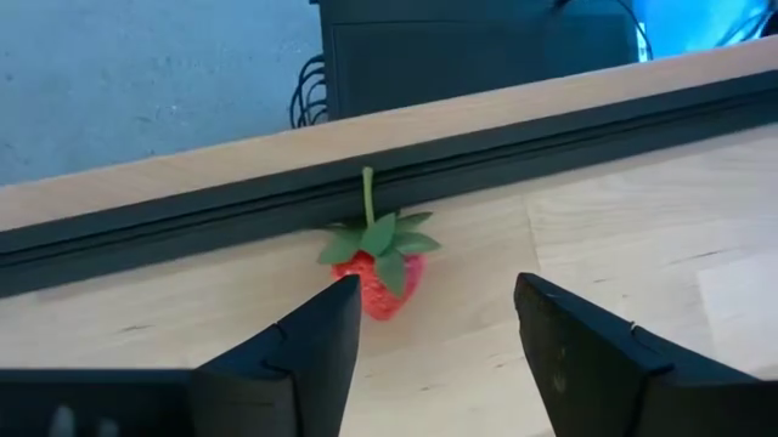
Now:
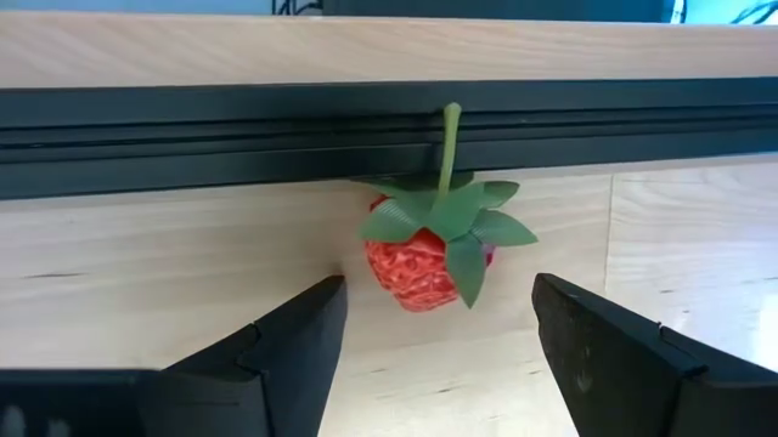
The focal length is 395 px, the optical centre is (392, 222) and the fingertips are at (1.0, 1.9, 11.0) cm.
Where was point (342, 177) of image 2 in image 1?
[306, 228]
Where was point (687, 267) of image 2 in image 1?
[612, 259]
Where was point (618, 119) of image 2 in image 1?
[500, 155]
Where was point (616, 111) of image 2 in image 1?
[496, 150]
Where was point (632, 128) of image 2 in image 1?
[515, 159]
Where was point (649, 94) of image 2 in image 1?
[513, 134]
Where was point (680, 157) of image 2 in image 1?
[561, 171]
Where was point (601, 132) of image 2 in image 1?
[490, 167]
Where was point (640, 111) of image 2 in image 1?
[515, 146]
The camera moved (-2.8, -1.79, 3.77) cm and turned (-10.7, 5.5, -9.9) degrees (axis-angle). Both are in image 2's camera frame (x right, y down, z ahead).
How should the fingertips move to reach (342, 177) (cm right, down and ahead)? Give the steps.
Same point in image 1: (306, 228)
Lens distortion: small
Without the rotation = (306, 228) rotated by (10.7, -5.5, 9.9) degrees = (270, 134)
Parallax in x = 270 - 342 = -72 px
Pixels from centre = 270 - 392 = -122 px
Depth = (focal length * move right - pixels from centre * move ahead) / parallax = (395 * (-2.8) - (-122) * 3.77) / (-72) = (-1106 - (-459.94)) / (-72) = -646.06 / (-72) = 9.0 cm
Right of the camera = (x - centre x) * depth / focal length = (342 - 392) * 9.0 / 395 = -1.1 cm
Down from the camera = (y - centre y) * depth / focal length = (177 - 222) * 9.0 / 395 = -1.0 cm
Offset = (right, down, depth) - fingertips = (-1.1, -1.0, 9.0) - (1.0, 1.9, 11.0) = (-2.1, -2.9, -2.0) cm
Is that point where the fingertips would close? no
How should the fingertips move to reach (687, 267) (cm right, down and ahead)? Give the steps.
Same point in image 1: (612, 259)
Lens distortion: small
Without the rotation = (612, 259) rotated by (10.7, -5.5, 9.9) degrees = (560, 218)
Parallax in x = 560 - 687 = -127 px
Pixels from centre = 560 - 392 = 168 px
Depth = (focal length * move right - pixels from centre * move ahead) / parallax = (395 * (-2.8) - 168 * 3.77) / (-127) = (-1106 - 633.36) / (-127) = -1739.36 / (-127) = 13.7 cm
Right of the camera: about 10.4 cm
Down from the camera: about 1.6 cm
Offset = (right, down, depth) - fingertips = (10.4, 1.6, 13.7) - (1.0, 1.9, 11.0) = (9.4, -0.3, 2.7) cm
Is that point where the fingertips would close? no
